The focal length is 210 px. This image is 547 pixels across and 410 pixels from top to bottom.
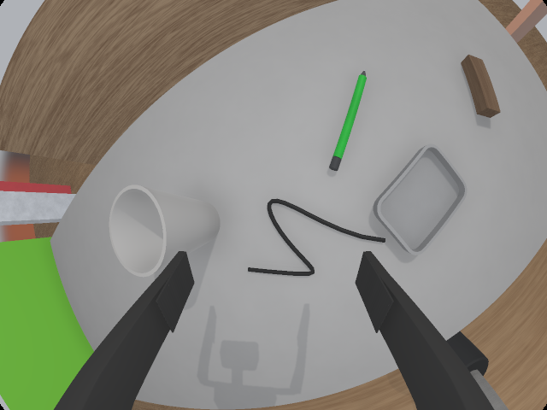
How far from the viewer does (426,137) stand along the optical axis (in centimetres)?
18.7

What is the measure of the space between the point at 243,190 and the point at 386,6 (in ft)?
1.187

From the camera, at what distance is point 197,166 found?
0.793 feet

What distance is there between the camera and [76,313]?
332mm

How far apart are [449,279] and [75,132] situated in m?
0.985

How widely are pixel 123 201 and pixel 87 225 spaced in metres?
0.285

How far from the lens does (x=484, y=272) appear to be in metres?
0.166

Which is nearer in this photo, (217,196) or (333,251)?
(333,251)

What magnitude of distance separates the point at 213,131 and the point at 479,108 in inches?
13.88

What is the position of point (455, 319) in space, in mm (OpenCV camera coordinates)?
(238, 151, 173)

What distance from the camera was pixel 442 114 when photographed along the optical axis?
18.0 cm

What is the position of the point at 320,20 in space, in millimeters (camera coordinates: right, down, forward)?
(65, -259, 209)

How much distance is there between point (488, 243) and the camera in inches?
6.52

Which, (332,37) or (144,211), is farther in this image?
(332,37)

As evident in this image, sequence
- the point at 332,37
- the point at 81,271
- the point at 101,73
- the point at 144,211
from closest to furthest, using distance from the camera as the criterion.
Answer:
the point at 144,211
the point at 332,37
the point at 81,271
the point at 101,73

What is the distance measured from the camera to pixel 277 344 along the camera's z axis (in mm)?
222

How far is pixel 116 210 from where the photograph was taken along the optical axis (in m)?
0.146
